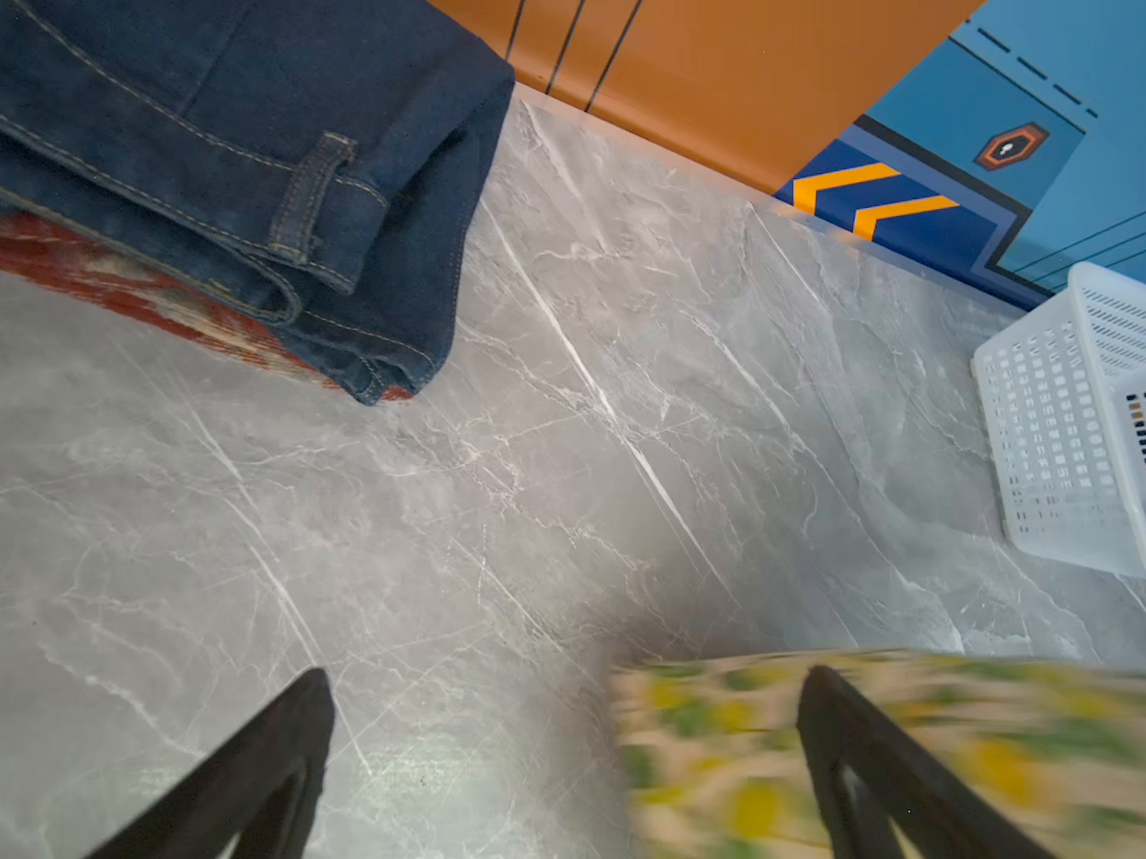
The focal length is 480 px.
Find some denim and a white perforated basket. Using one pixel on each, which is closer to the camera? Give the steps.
Denim: pixel (265, 144), depth ≈ 18.5 cm
White perforated basket: pixel (1091, 502), depth ≈ 38.8 cm
Comparison: 18.5 < 38.8
Closer to the camera: denim
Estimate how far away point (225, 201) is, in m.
0.168
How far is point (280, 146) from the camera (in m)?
0.188
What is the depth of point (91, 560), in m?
0.211
